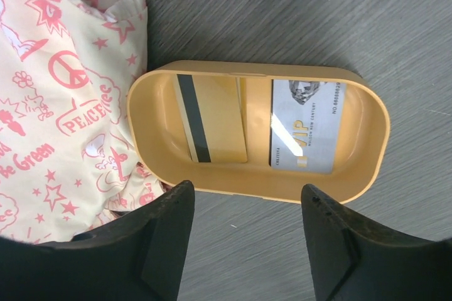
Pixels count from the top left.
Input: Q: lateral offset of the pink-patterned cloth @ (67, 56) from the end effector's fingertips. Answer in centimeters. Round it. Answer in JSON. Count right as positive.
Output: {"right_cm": -15}
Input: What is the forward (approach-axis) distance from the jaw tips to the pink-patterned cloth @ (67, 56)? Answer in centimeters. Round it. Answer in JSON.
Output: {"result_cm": 12}
